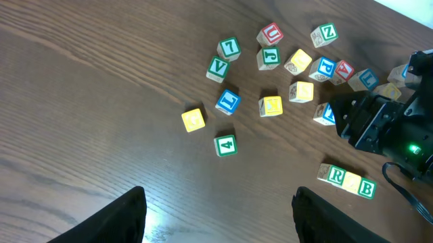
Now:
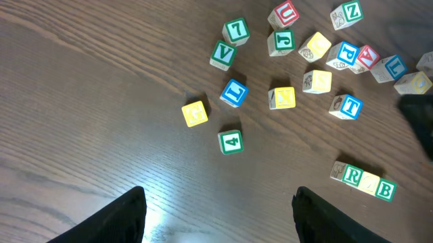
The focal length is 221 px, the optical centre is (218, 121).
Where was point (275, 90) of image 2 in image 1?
[264, 98]
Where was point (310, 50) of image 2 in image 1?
[294, 65]
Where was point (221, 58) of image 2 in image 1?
[216, 71]
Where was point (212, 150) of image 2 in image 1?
[208, 154]
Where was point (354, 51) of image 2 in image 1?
[331, 65]
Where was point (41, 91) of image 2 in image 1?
[54, 101]
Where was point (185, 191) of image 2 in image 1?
[184, 192]
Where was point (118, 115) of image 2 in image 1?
[123, 122]
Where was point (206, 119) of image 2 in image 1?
[203, 125]
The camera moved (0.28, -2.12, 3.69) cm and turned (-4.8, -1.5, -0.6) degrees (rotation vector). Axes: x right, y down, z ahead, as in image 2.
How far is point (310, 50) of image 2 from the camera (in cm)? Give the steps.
In image 1: (294, 65)
Lens distortion: small
With the camera's turn undone = (294, 65) rotated by (4.8, 1.5, 0.6) degrees = (303, 45)
Shift in x = 303 - 310 = -7 px, too small to triangulate
Depth by eye: about 33.1 cm
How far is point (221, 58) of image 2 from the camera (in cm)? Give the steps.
In image 1: (216, 71)
Lens distortion: small
With the camera's turn undone = (216, 71) rotated by (4.8, 1.5, 0.6) degrees = (222, 51)
Shift in y = 51 - 58 = -7 px, too small to triangulate
Depth by eye: about 31.5 cm
